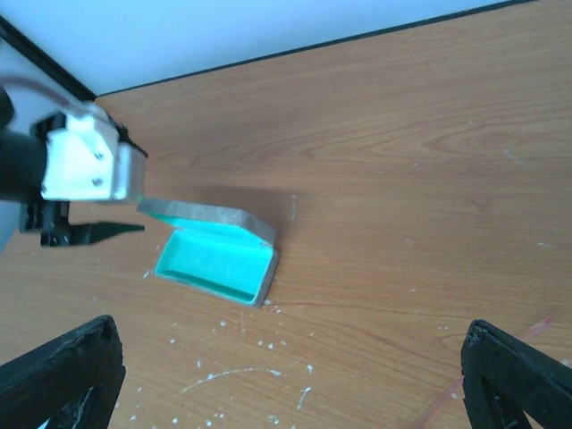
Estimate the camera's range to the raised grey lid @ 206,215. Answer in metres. 0.340 metres
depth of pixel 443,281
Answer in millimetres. 293 millimetres
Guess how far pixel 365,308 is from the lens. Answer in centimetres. 31.2 centimetres
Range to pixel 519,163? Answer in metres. 0.311 metres
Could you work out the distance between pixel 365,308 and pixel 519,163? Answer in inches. 7.5 inches
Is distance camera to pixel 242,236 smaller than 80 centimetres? yes
